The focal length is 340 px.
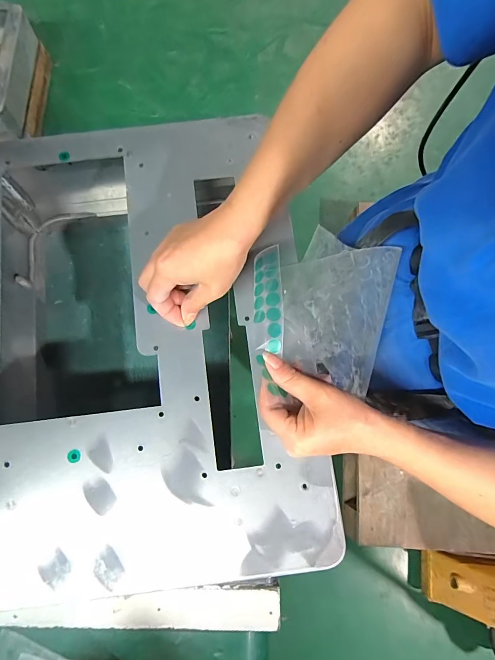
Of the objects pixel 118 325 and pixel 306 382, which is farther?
pixel 118 325

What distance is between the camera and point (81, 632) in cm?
34.8

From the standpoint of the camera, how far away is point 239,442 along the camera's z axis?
35.78 inches

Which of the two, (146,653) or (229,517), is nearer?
(229,517)

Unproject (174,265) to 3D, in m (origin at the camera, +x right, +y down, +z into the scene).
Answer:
(-0.058, -0.050, 0.274)

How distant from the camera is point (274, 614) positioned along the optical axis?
0.37 m

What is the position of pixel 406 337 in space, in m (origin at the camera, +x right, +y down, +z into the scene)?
(0.155, 0.009, 0.343)

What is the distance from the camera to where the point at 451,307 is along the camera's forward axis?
0.24 metres

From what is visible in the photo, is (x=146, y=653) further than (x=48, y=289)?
No

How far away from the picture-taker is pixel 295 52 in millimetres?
1602

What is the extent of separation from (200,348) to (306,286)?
4.50 inches

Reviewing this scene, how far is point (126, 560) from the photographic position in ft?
0.86

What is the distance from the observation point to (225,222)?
10.78 inches

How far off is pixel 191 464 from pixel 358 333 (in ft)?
0.61

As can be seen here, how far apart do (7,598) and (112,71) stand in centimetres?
175.6

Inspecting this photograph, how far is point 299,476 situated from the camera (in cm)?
29.2

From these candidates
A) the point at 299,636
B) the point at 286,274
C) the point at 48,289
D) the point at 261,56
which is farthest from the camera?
the point at 261,56

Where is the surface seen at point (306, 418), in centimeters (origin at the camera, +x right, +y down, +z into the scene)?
(4.4, 6.7, 25.1)

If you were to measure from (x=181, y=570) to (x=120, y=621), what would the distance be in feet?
0.60

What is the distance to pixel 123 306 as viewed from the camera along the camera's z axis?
0.48 metres

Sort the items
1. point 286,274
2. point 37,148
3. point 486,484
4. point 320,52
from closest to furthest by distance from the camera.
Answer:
1. point 486,484
2. point 320,52
3. point 286,274
4. point 37,148

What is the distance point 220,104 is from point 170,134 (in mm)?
1329

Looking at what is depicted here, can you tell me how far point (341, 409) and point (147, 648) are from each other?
1.209ft
